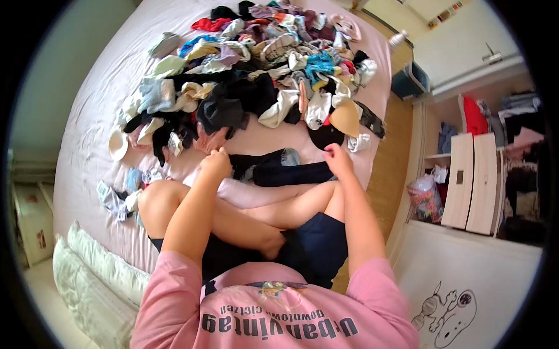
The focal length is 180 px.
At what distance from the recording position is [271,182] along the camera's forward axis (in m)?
0.526

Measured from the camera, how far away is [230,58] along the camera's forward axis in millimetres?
413

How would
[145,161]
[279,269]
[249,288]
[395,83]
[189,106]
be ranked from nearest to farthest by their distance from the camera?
1. [249,288]
2. [279,269]
3. [189,106]
4. [145,161]
5. [395,83]

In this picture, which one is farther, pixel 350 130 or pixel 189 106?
pixel 350 130

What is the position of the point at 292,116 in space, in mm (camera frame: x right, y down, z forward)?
(41, -196, 521)

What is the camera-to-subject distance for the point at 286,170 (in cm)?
54.3

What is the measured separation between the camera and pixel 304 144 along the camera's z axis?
0.553 m

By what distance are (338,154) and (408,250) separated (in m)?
0.927

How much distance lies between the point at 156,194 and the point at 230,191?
0.234 m

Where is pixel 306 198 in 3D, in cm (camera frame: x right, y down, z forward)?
(7.6, 5.2, 49.3)

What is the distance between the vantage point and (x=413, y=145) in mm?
993

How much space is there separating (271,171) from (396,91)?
1.206m

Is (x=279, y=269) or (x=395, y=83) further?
(x=395, y=83)

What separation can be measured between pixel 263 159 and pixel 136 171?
43.0 cm

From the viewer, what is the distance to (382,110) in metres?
0.602

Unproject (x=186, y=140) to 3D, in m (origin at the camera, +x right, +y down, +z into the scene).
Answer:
(-0.287, -0.124, 0.493)

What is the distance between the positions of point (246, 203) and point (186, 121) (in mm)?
315

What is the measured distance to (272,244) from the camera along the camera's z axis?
1.541 ft

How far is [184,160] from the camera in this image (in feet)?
1.673

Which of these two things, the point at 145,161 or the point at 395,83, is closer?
the point at 145,161

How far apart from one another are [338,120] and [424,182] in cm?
77.6

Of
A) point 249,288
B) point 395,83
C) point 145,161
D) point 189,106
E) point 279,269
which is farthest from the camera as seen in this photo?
point 395,83

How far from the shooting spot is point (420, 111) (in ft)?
3.112
